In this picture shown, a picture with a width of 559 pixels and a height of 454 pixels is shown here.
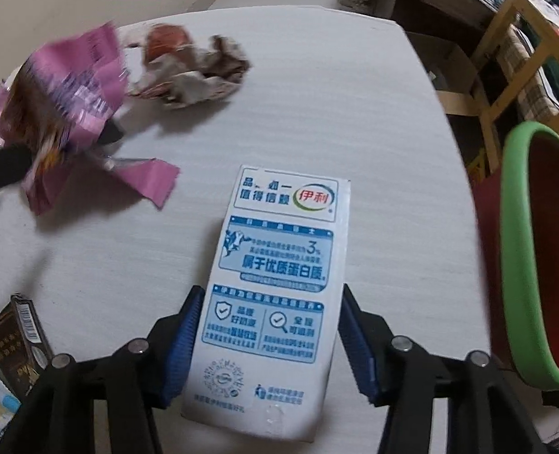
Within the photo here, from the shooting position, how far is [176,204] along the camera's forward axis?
16.0cm

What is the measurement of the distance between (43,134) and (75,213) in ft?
0.21

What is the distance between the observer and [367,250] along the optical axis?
0.15 m

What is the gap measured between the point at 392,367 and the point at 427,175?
5.61 inches

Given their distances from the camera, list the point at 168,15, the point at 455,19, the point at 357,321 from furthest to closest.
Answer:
the point at 168,15 > the point at 455,19 > the point at 357,321

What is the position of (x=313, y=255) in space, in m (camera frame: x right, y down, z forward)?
(0.013, 0.011, 0.109)

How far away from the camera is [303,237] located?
0.11 metres

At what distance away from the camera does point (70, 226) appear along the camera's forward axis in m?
0.15

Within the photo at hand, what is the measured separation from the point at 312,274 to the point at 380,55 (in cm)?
22.0

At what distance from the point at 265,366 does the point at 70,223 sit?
0.16 meters

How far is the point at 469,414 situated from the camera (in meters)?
0.05

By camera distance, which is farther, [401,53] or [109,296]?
[401,53]

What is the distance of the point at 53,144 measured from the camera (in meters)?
0.11

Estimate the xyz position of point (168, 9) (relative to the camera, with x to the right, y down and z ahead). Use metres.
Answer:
(-0.389, -0.779, 0.711)

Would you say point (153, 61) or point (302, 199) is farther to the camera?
point (153, 61)

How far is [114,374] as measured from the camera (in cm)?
6.3

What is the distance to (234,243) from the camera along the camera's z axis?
0.356 ft

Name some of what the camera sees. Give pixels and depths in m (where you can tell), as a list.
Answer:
- dark box (16, 344)
- crumpled wrapper (191, 77): 0.144 m
